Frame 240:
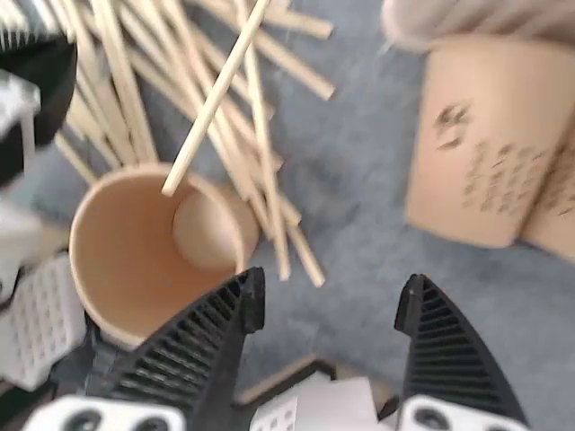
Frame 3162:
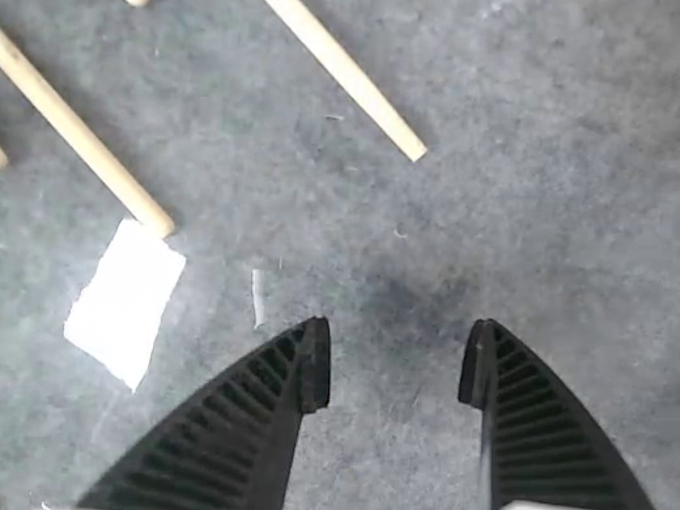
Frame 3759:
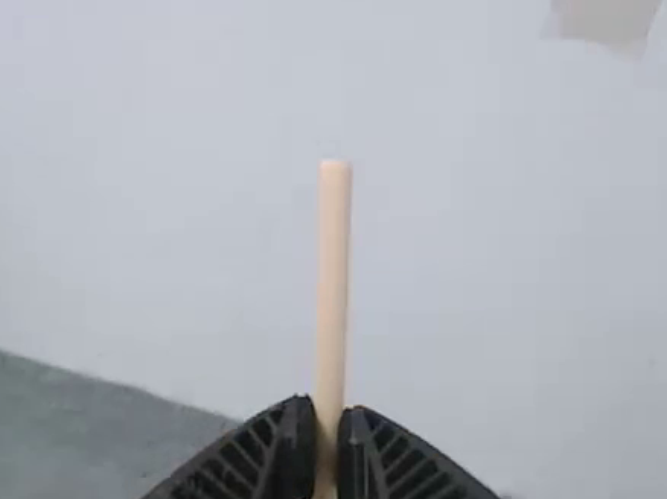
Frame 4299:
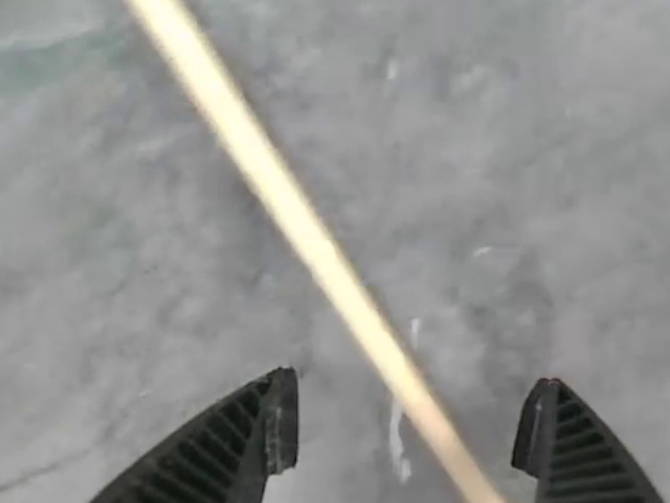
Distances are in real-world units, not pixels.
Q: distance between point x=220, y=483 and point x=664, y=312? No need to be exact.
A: ~4 inches
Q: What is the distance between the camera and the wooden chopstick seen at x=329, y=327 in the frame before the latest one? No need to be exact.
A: ~5 inches
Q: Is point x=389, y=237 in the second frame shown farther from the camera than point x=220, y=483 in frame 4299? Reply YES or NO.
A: YES
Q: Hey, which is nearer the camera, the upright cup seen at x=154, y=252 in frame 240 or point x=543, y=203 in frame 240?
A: point x=543, y=203 in frame 240
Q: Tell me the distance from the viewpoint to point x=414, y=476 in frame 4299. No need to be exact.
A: ~6 inches
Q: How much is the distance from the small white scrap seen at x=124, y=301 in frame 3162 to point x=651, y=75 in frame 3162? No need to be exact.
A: ~5 inches
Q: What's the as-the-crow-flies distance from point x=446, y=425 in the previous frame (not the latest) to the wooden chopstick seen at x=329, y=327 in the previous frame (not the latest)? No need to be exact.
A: ~16 inches
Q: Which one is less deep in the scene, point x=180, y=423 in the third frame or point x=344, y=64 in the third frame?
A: point x=344, y=64 in the third frame
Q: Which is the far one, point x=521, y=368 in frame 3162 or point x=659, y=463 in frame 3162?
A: point x=659, y=463 in frame 3162
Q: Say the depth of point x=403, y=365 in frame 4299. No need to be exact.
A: ~6 inches
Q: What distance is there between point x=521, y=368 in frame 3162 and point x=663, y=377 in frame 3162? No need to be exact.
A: ~2 inches
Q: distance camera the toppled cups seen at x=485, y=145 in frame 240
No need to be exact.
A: ~7 inches
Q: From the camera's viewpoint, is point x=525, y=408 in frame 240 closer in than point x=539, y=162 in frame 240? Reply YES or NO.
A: NO
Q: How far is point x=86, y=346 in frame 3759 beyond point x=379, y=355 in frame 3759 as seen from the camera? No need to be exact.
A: ~3 inches
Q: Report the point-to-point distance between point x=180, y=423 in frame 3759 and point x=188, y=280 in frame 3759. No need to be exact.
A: ~4 inches
